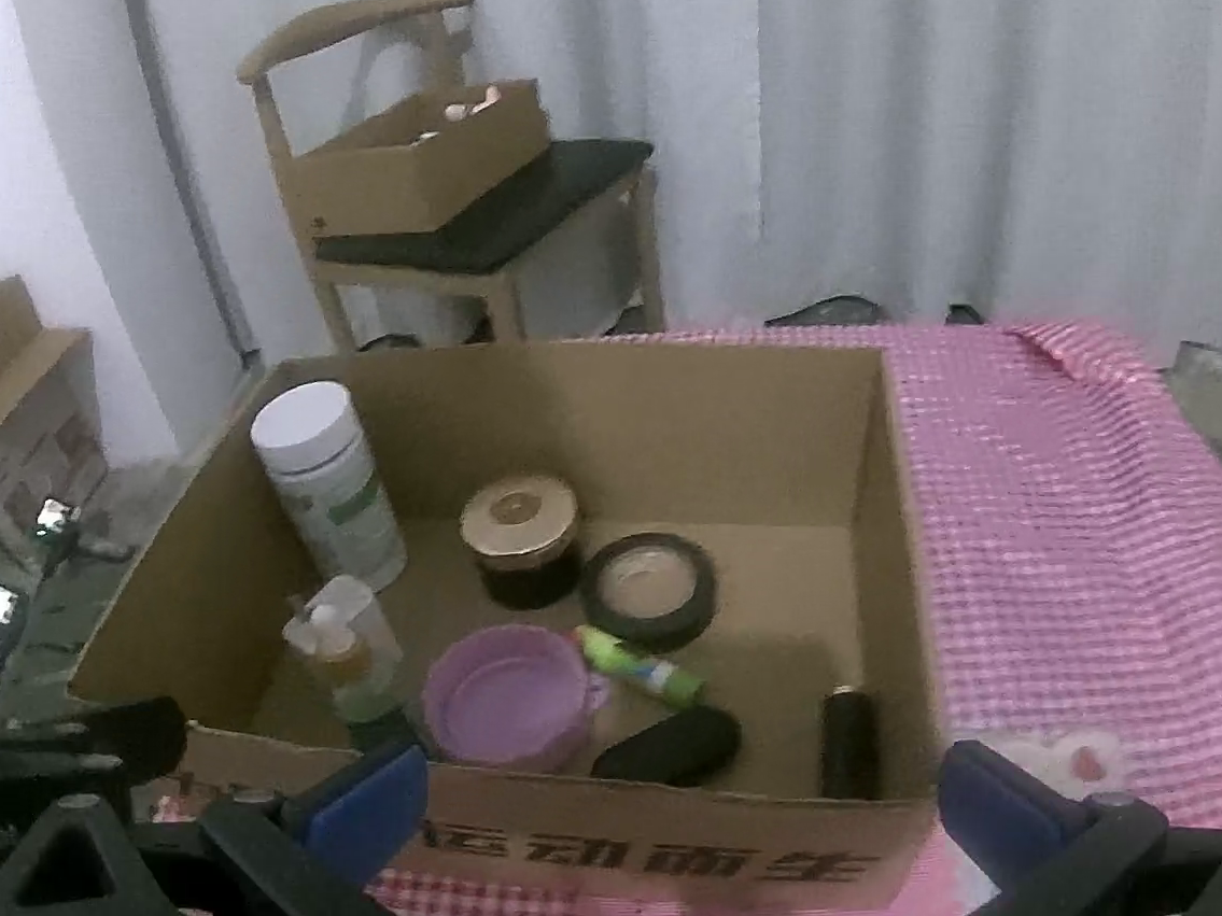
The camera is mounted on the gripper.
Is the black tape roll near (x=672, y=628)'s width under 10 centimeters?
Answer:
Yes.
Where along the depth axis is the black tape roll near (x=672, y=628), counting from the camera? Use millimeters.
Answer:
368 millimeters.
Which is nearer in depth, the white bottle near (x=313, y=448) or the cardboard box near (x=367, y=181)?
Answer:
The white bottle.
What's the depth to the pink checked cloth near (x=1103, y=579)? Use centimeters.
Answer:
39.2 centimeters.
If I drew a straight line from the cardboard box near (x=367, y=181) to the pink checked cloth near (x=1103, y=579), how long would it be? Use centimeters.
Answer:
88.9 centimeters.
